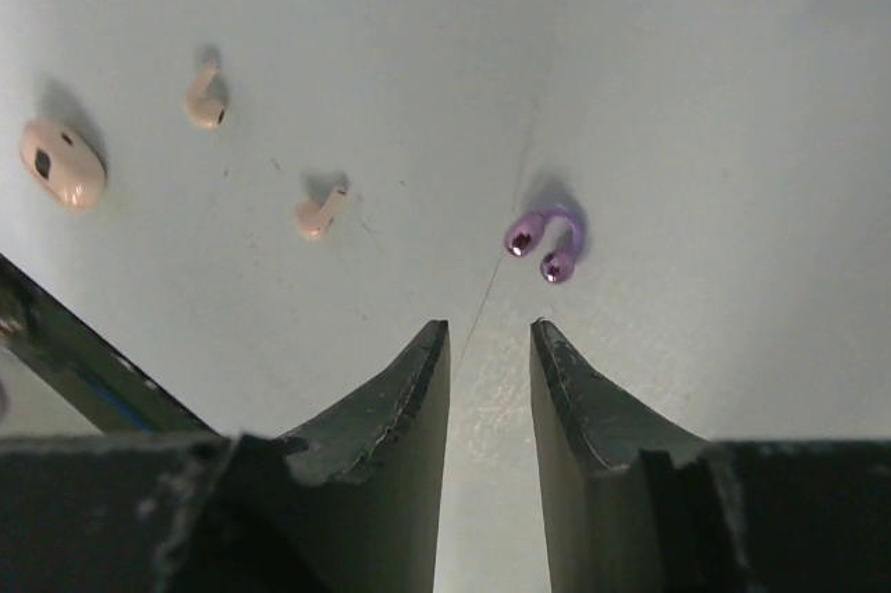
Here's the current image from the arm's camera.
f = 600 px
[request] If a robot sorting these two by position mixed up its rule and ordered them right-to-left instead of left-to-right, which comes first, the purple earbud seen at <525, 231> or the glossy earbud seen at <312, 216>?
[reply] the purple earbud
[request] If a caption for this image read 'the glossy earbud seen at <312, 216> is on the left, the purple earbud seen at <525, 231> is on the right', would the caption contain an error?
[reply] no
